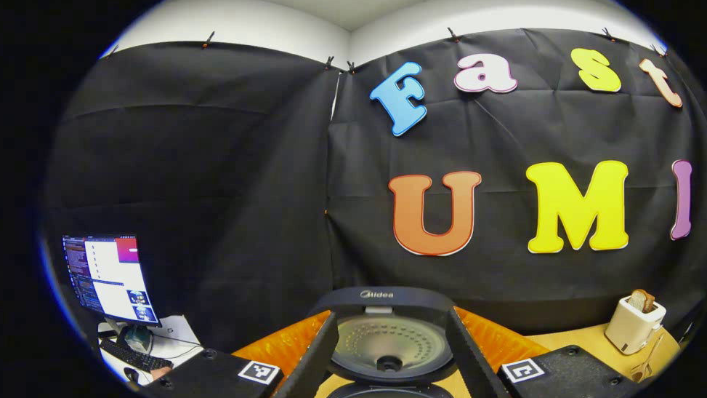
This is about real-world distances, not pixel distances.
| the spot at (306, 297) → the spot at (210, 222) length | 48.2cm. |
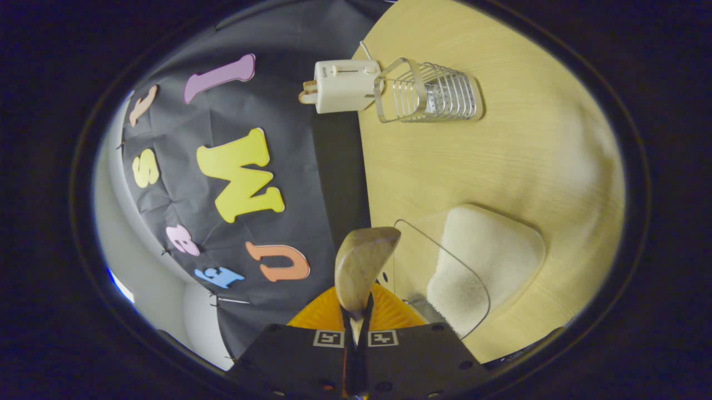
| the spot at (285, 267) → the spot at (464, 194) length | 85.5cm. |
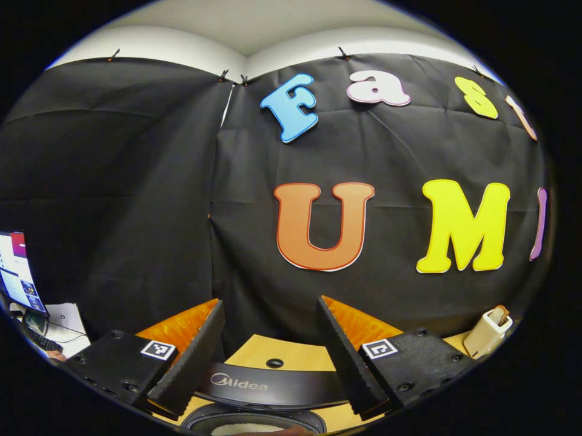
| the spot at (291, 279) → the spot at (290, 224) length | 18.9cm. |
